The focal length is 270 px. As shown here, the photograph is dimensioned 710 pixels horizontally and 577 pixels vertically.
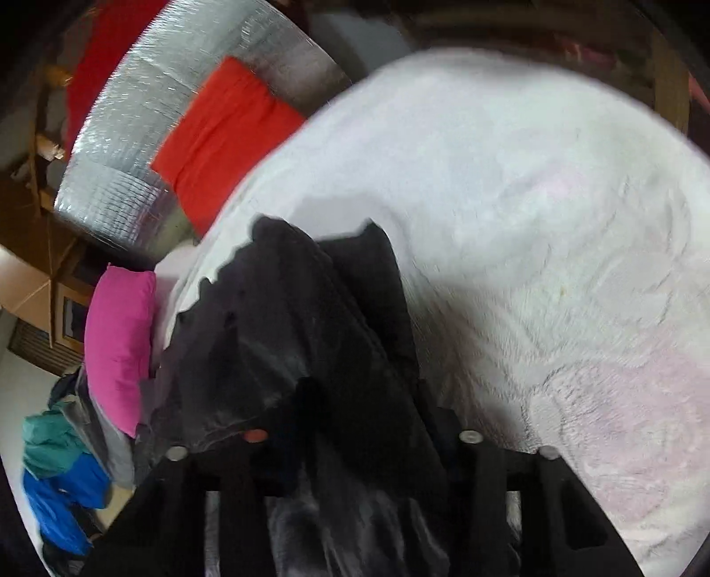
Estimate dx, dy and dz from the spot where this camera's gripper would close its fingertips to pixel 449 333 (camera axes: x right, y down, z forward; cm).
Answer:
(4.4, -2.6, 0.2)

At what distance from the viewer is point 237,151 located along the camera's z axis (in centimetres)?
49.4

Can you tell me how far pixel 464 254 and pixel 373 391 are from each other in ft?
0.30

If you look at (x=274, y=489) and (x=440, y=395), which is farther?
(x=440, y=395)

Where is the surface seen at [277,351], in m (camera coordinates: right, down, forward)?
(-0.039, 0.018, 0.125)

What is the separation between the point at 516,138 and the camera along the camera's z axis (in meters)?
0.14

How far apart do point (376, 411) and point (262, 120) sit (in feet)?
2.12

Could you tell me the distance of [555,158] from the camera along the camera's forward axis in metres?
0.12

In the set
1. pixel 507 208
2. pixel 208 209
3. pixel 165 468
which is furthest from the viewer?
pixel 208 209

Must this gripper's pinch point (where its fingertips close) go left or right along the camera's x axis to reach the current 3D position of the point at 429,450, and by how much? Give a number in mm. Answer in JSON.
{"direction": "right", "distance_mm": 21}

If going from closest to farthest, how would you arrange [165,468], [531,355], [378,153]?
[165,468]
[531,355]
[378,153]

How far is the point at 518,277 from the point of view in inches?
4.66

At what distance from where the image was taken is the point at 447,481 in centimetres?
6.7

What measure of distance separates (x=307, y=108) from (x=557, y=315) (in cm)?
79.4

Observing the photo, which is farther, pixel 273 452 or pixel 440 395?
pixel 440 395

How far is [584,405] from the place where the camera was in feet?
0.27

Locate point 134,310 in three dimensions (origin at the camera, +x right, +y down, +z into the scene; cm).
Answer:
(-42.0, -0.4, 38.0)

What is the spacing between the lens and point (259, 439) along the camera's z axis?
7.5cm

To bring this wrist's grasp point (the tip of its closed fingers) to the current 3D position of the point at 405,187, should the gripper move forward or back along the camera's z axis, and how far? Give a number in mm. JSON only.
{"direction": "forward", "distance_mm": 56}

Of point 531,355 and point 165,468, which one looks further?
point 531,355

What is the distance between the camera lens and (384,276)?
0.433 ft

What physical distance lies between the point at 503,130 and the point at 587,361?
6.75 inches

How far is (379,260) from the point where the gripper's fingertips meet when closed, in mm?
64

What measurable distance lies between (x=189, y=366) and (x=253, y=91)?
65.6 centimetres

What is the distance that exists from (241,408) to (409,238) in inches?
5.48

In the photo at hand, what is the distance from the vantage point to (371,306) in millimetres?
126

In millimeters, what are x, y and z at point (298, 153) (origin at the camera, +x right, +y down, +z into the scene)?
(-93, -242, 356)
